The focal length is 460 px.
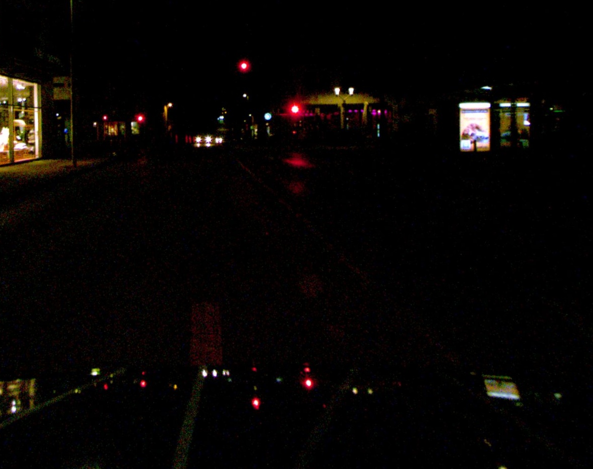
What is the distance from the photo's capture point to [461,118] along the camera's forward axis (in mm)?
18779

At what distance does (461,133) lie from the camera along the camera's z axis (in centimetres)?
1890

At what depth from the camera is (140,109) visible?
48.5 meters

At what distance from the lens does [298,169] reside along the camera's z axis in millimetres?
16937

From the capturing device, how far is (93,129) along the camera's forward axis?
48509 millimetres

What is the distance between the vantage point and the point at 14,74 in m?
15.1

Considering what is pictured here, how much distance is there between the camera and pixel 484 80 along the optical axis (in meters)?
38.0

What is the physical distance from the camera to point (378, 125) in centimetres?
3548
